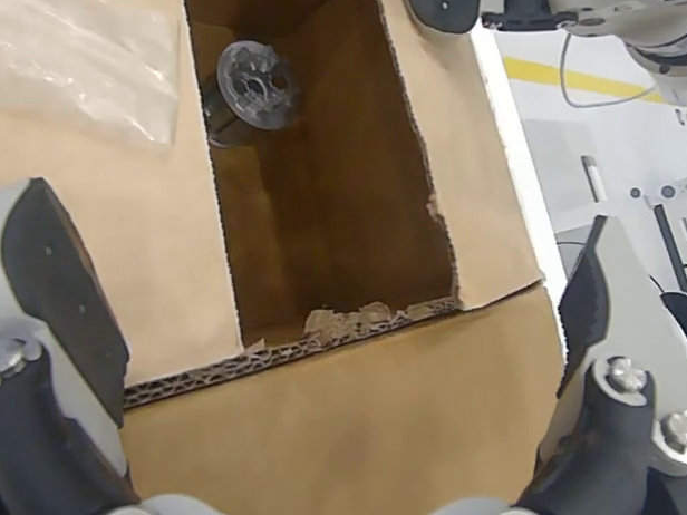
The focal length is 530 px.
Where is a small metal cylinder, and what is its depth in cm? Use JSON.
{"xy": [253, 94], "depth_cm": 31.7}
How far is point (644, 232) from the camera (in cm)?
260.2
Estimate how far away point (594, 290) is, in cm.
9.9
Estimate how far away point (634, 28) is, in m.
0.239
